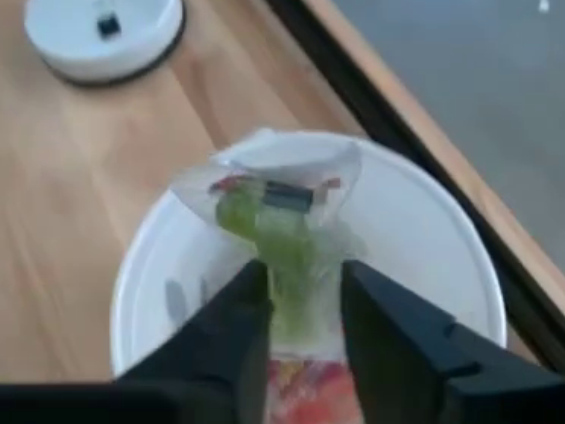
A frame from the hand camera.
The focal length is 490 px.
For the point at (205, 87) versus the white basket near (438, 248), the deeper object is the point at (205, 87).
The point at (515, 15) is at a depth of 1492 millimeters.
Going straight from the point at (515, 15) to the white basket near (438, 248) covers 1557 millimeters.
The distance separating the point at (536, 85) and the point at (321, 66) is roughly 1249 millimeters.
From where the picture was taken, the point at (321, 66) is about 368 millimeters away.
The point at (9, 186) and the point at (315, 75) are 239 millimeters apart.
